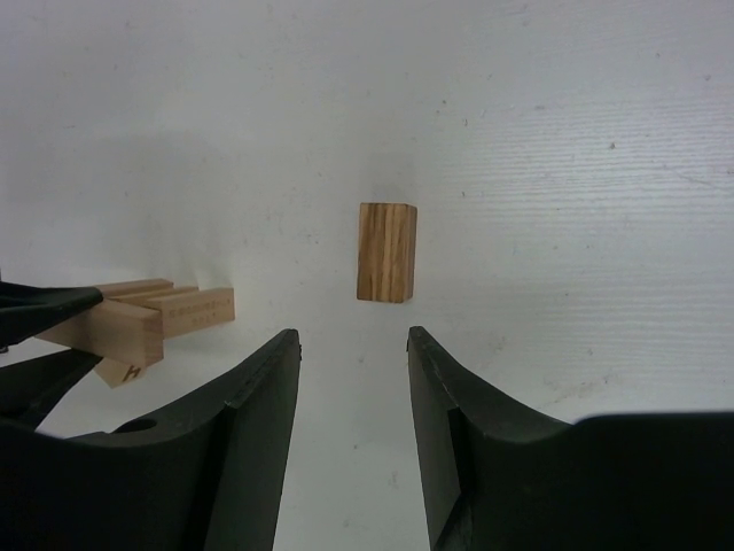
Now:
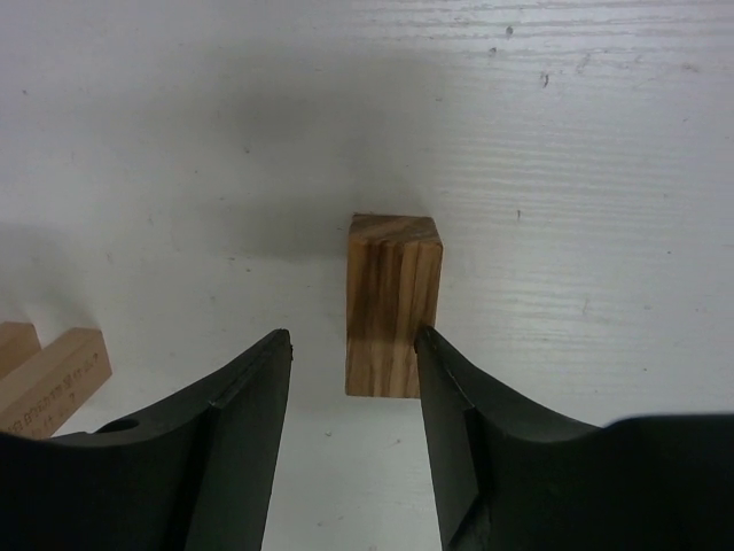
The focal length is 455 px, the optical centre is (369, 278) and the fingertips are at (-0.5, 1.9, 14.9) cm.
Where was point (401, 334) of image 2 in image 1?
[387, 257]
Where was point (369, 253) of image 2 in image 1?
[370, 209]
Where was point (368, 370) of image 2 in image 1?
[369, 280]
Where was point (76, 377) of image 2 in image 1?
[217, 304]
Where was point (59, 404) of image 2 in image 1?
[206, 314]
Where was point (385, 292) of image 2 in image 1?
[378, 231]
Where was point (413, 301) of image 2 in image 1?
[392, 235]
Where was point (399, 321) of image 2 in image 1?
[385, 248]
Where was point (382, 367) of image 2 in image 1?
[376, 278]
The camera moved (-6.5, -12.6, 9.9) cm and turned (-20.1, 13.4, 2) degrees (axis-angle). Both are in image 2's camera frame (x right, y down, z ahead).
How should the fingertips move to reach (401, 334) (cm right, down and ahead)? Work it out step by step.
Match in image 1: (387, 257)
Lens distortion: small
With the camera's turn undone = (387, 257) rotated by (20.1, -13.4, -2) degrees = (271, 86)
Shift in y = 86 - 334 = -248 px
Pixels from centre = 86 - 278 = -192 px
Depth = (focal length * move down - pixels from centre * move ahead) / shift = (455 * (-12.6) - (-192) * 9.9) / (-248) = (-5733 - (-1900.8)) / (-248) = -3832.2 / (-248) = 15.5 cm
Right of the camera = (x - centre x) * depth / focal length = (401 - 369) * 15.5 / 455 = 1.1 cm
Down from the camera = (y - centre y) * depth / focal length = (334 - 278) * 15.5 / 455 = 1.9 cm
Offset = (right, down, depth) - fingertips = (1.1, 1.9, 15.5) - (-0.5, 1.9, 14.9) = (1.6, 0.0, 0.6) cm
Would the fingertips close on that exact spot? yes
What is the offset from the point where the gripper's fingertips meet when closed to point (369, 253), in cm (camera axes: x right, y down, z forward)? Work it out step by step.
Match in image 1: (370, 209)
Lens distortion: small
With the camera's turn undone = (370, 209) rotated by (20.1, -13.4, -2) degrees = (247, 25)
Shift in y = 25 - 253 = -228 px
Pixels from centre = 25 - 278 = -253 px
Depth = (focal length * move down - pixels from centre * move ahead) / shift = (455 * (-12.6) - (-253) * 9.9) / (-228) = (-5733 - (-2504.7)) / (-228) = -3228.3 / (-228) = 14.2 cm
Right of the camera = (x - centre x) * depth / focal length = (369 - 369) * 14.2 / 455 = 0.0 cm
Down from the camera = (y - centre y) * depth / focal length = (253 - 278) * 14.2 / 455 = -0.8 cm
Offset = (right, down, depth) - fingertips = (0.0, -0.8, 14.2) - (-0.5, 1.9, 14.9) = (0.5, -2.7, -0.7) cm
Would the fingertips close on that exact spot? no
